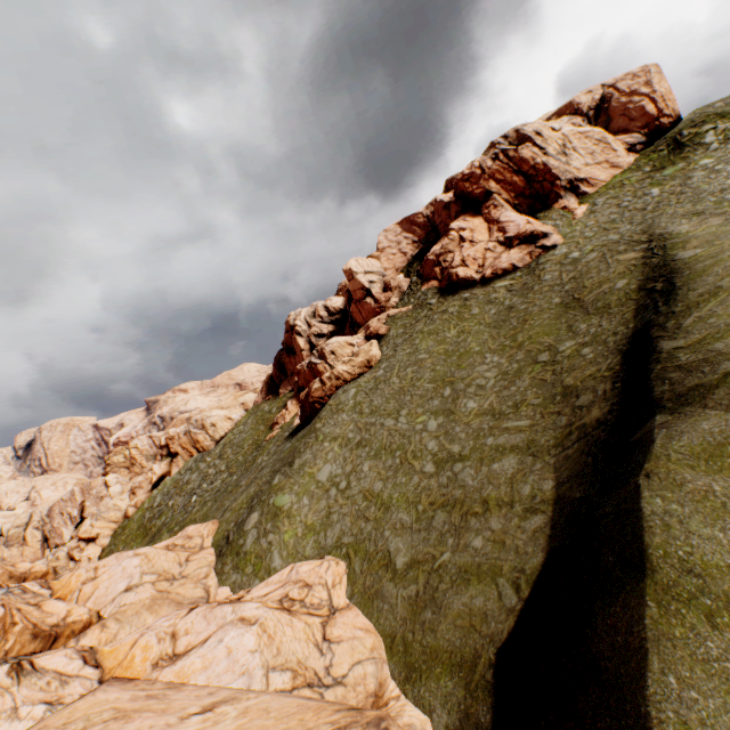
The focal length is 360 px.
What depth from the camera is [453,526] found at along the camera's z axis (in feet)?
58.9

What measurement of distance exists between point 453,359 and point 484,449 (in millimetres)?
10967

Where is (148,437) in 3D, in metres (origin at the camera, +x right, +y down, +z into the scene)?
(-41.86, 14.03, 70.69)

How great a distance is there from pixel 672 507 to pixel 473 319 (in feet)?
85.8

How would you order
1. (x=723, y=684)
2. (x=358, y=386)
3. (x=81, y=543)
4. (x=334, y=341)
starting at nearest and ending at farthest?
(x=723, y=684), (x=358, y=386), (x=334, y=341), (x=81, y=543)

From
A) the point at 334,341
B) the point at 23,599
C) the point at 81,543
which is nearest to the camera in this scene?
the point at 23,599

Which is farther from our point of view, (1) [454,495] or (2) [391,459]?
(2) [391,459]

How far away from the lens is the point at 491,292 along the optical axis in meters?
35.7

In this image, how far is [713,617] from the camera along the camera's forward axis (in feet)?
23.0

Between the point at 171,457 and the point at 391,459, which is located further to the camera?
the point at 171,457

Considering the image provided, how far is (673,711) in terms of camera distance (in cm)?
633

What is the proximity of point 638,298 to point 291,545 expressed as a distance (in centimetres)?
2580

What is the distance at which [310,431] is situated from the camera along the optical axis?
107 feet

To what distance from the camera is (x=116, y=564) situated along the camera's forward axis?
25.5 meters

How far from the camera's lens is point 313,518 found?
24.5 meters

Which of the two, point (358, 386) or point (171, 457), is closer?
point (358, 386)

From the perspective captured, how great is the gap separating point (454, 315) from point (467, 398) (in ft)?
41.4

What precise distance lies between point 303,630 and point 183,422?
62.9 m

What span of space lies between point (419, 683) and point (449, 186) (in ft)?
179

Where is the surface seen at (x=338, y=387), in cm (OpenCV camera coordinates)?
(-269, 223, 3666)

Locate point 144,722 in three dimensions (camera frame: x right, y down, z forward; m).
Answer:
(-5.90, 9.55, 9.75)

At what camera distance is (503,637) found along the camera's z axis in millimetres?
12125

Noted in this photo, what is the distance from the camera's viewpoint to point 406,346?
3606 cm
